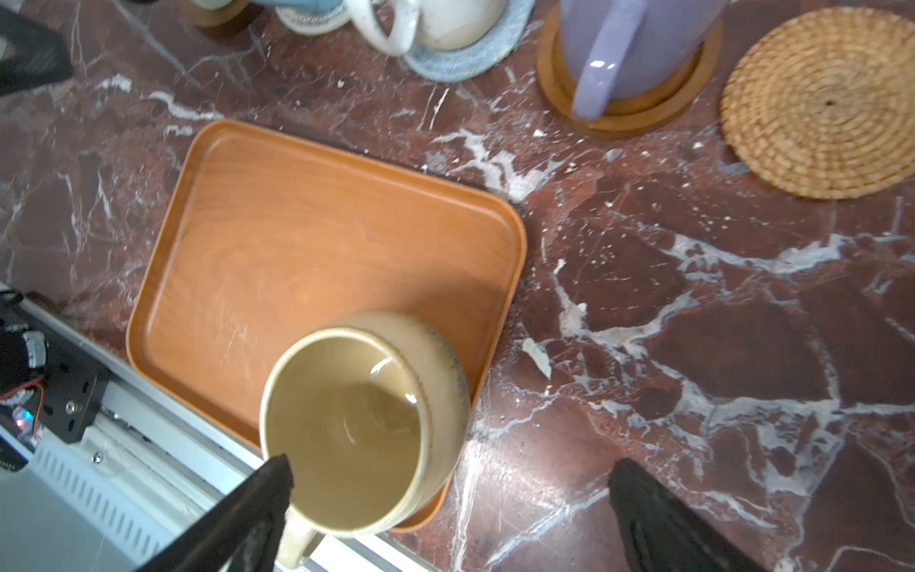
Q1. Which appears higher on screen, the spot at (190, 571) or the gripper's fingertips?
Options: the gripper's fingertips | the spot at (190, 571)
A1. the gripper's fingertips

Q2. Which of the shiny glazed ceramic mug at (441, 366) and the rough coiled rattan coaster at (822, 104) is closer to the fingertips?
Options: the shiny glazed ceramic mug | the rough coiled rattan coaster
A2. the shiny glazed ceramic mug

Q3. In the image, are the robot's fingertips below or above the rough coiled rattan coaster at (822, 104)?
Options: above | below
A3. below

